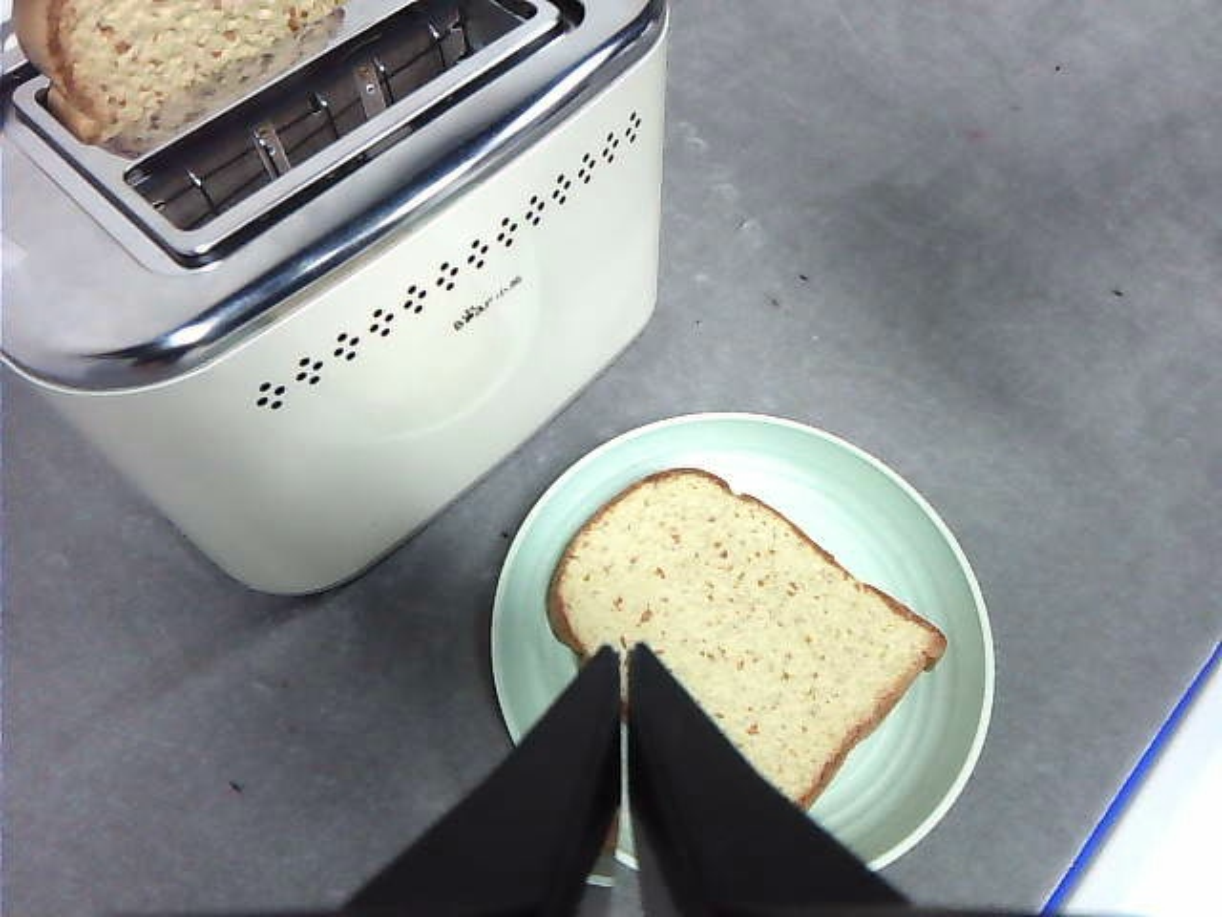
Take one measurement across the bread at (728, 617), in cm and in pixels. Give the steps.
Real size ≈ 14.1 cm
Opposite edges: (588, 521), (880, 721)
Size in the image = √((880 - 588)² + (721 - 521)²) = 354 px
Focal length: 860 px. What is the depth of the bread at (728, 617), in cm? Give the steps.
Depth = focal length · real size / size in the image = 860 · 14.1 / 354 = 34.3 cm
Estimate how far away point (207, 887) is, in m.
0.330
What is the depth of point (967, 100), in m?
0.554
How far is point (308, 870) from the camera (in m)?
0.333
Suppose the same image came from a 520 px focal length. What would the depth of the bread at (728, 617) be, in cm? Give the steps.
Depth = focal length · real size / size in the image = 520 · 14.1 / 354 = 20.7 cm
